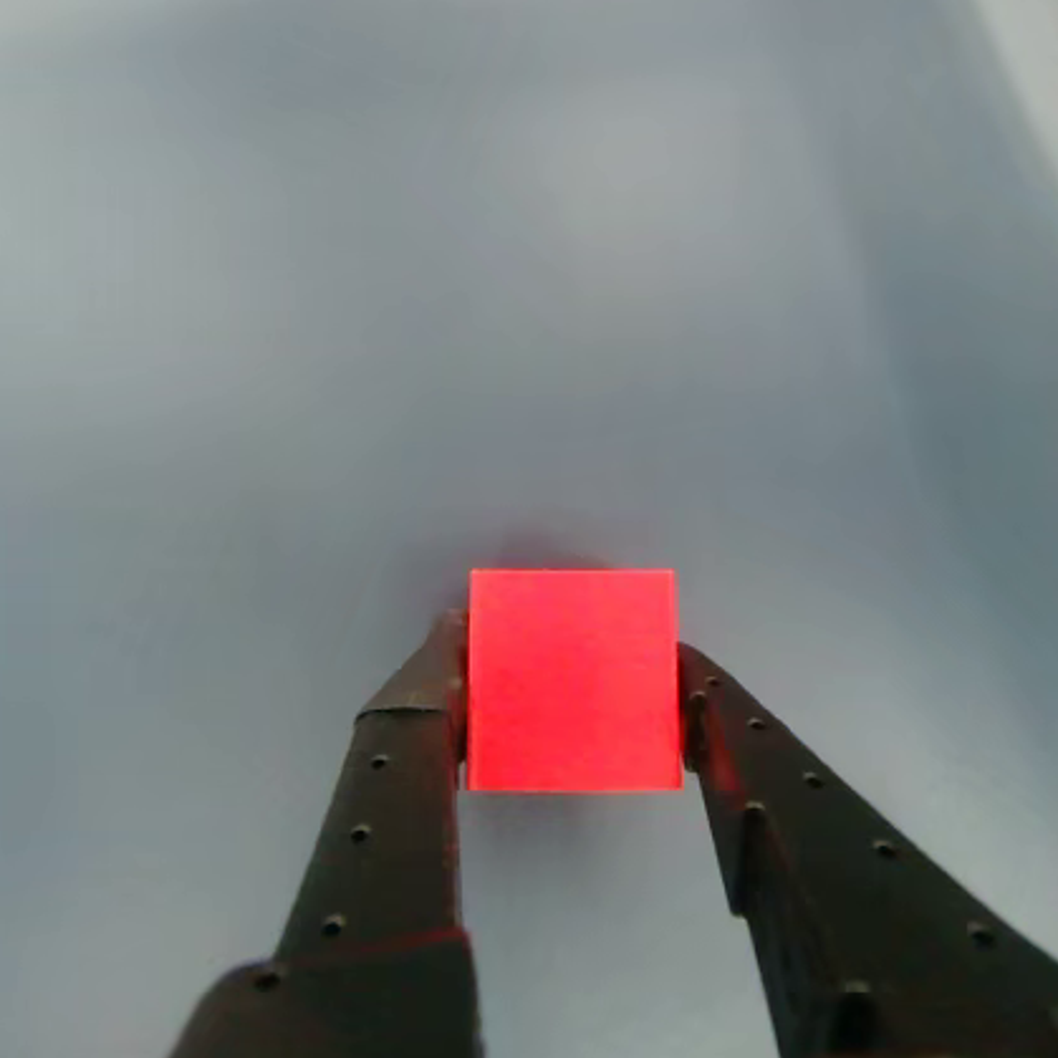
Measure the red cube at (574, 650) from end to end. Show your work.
Physical span ≈ 3.3 cm
Opposite edges: (574, 571), (574, 791)
Apparent span = 791 − 571 = 220 px
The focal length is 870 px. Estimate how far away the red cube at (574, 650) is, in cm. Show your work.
Distance = focal length × physical span ÷ apparent span = 870 × 3.3 ÷ 220 = 13.1 cm
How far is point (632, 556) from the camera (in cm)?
18.2
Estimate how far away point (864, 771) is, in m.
0.18
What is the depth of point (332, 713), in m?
0.17
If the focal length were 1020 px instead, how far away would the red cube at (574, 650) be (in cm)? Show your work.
Distance = focal length × physical span ÷ apparent span = 1020 × 3.3 ÷ 220 = 15.3 cm
